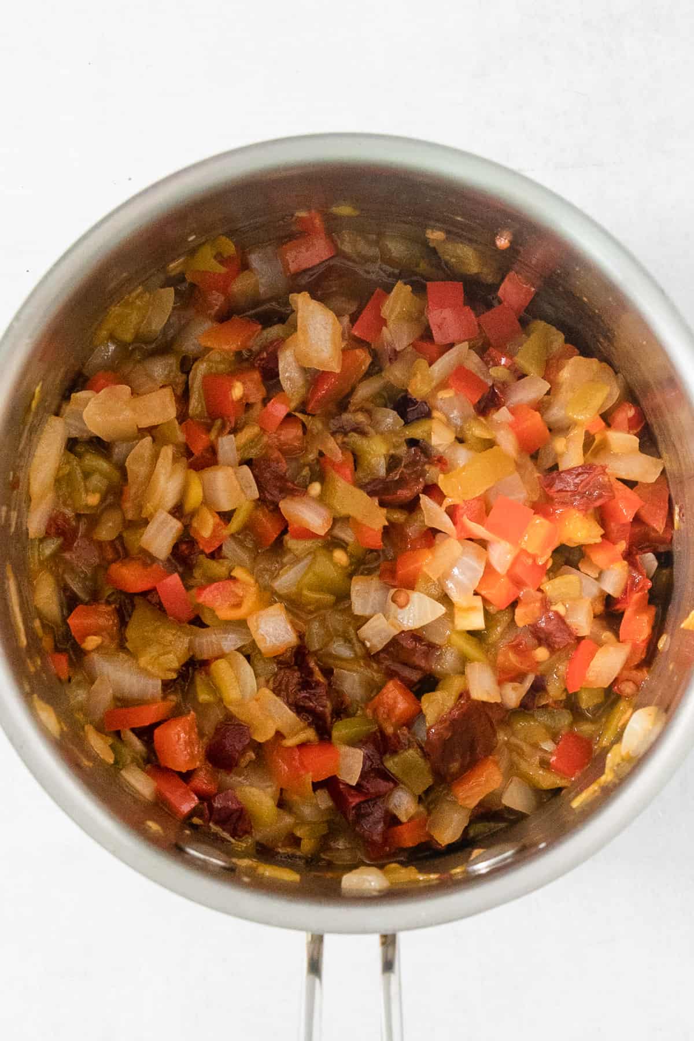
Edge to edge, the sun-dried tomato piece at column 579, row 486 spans 1 cm.
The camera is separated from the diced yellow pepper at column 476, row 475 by 33 cm.
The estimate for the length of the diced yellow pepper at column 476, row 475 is 2 cm.
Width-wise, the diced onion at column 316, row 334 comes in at 1 cm.
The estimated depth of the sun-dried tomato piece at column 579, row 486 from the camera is 33 cm.
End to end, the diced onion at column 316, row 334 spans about 2 cm.
